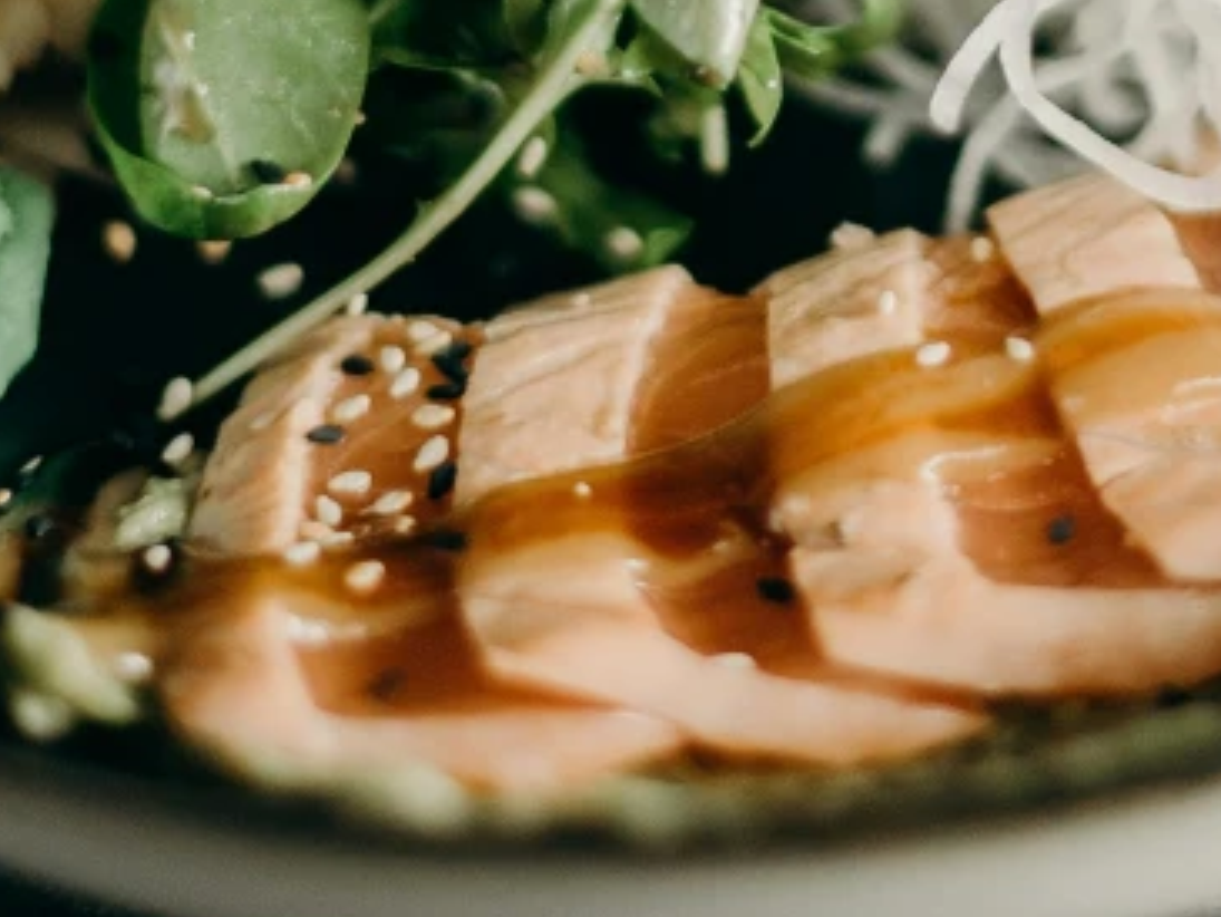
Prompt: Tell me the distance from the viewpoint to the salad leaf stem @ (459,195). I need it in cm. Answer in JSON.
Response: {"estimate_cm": 28.8}

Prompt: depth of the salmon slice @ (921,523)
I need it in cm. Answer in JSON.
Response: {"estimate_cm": 25.9}

